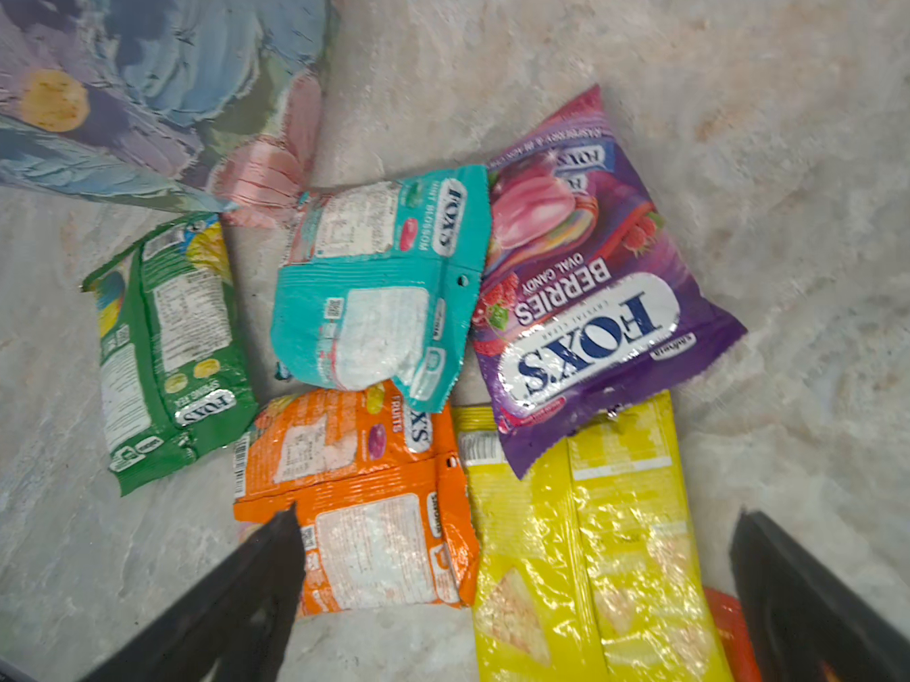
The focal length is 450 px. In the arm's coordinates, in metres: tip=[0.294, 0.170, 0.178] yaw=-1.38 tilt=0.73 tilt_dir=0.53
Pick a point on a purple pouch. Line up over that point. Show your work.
Purple pouch: at (597, 324)
Going straight down, the gripper lands at: (597, 446)
Offset right in the image ≈ 0.003 m
Offset up in the image ≈ 0.057 m
Image right, in the arm's axes = (cos(yaw), sin(yaw)) = (cos(-1.38), sin(-1.38)) = (0.190, -0.982)
Image up, in the arm's axes = (-sin(yaw), cos(yaw)) = (0.982, 0.190)
Move = offset right × image right + offset up × image up = 0.003 × (0.190, -0.982) + 0.057 × (0.982, 0.190) = (0.057, 0.008) m
Target = tip + move = (0.294, 0.170) + (0.057, 0.008) = (0.351, 0.178) m
Distance to move = √(0.057² + 0.008²) = 0.058 m
Lined up before moving (within 0.02 m)? 0.058 ≥ 0.02, so no
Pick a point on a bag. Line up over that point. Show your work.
Bag: at (178, 400)
Going straight down, the gripper lands at: (597, 446)
Offset right in the image ≈ -0.277 m
Offset up in the image ≈ 0.021 m
Image right, in the arm's axes = (cos(yaw), sin(yaw)) = (cos(-1.38), sin(-1.38)) = (0.190, -0.982)
Image up, in the arm's axes = (-sin(yaw), cos(yaw)) = (0.982, 0.190)
Move = offset right × image right + offset up × image up = -0.277 × (0.190, -0.982) + 0.021 × (0.982, 0.190) = (-0.032, 0.276) m
Target = tip + move = (0.294, 0.170) + (-0.032, 0.276) = (0.262, 0.446) m
Distance to move = √((-0.032)² + 0.276²) = 0.278 m
Lined up before moving (within 0.02 m)? 0.278 ≥ 0.02, so no
